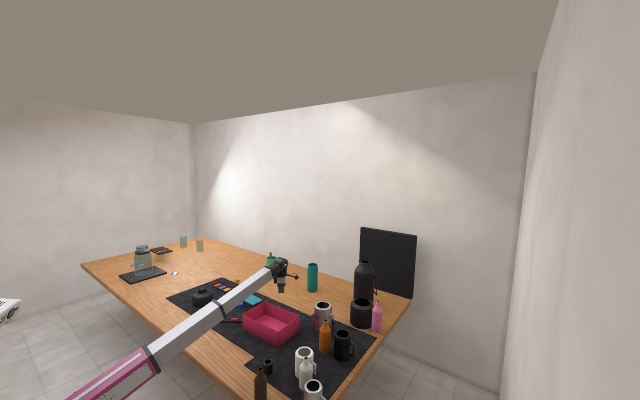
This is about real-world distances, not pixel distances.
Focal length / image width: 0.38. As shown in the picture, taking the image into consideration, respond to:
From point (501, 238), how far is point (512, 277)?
316mm

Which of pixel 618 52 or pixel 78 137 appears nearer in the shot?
pixel 618 52

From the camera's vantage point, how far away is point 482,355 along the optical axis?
222.2 centimetres

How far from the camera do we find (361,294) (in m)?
2.083

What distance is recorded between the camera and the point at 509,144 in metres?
1.986

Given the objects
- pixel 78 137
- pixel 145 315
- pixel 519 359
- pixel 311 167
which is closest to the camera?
pixel 519 359

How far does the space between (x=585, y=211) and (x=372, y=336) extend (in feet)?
5.284

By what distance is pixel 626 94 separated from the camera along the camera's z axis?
32.8 cm

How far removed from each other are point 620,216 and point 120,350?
11.983ft

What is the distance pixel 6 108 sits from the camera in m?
2.878

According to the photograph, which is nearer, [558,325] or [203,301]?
[558,325]

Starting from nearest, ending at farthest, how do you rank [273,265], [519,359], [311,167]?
[519,359]
[273,265]
[311,167]

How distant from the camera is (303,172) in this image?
319.7cm

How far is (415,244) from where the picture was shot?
7.624 ft

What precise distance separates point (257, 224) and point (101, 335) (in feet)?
6.880

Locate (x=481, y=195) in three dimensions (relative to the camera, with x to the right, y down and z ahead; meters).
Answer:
(1.326, -0.037, 2.123)

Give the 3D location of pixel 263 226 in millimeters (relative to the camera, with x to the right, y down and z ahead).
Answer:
(-812, 381, 3716)

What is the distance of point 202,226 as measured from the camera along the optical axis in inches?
184.17

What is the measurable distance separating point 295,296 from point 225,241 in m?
2.418

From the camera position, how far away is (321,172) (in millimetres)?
3039

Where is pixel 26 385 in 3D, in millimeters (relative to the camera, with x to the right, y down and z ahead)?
(-2489, 1573, 2192)

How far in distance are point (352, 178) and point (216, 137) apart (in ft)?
8.461
